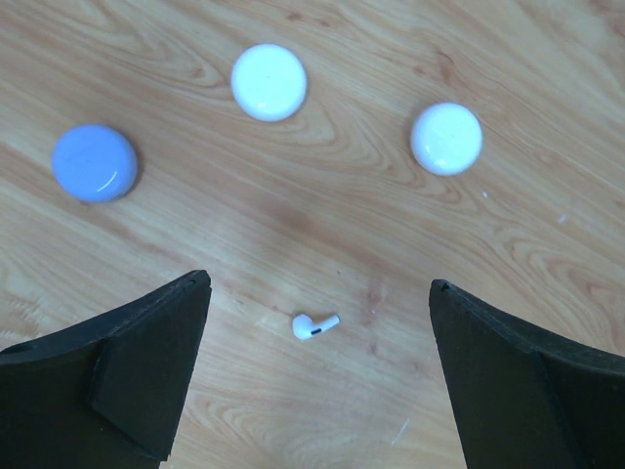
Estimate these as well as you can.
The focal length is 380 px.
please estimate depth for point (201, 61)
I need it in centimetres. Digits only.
26.0
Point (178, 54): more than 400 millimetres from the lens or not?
no
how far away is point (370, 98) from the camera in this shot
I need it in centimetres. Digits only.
27.2
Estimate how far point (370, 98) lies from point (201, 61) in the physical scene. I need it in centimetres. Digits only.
12.0
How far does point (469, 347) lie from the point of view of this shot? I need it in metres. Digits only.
0.109
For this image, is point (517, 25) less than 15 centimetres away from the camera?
no
